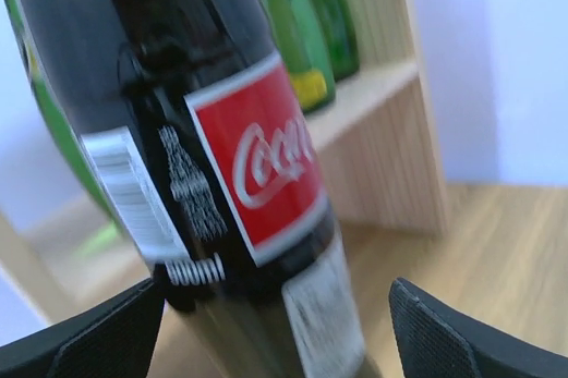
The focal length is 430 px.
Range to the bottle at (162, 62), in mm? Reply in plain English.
From the viewpoint of this photo, the bottle at (162, 62) is 94 mm away.
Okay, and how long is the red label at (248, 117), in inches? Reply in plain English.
The length of the red label at (248, 117) is about 1.7 in.
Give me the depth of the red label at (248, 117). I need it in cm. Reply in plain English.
The camera is separated from the red label at (248, 117) by 10.3 cm.
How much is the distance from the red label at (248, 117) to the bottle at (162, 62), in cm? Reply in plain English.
The distance from the red label at (248, 117) to the bottle at (162, 62) is 2.2 cm.
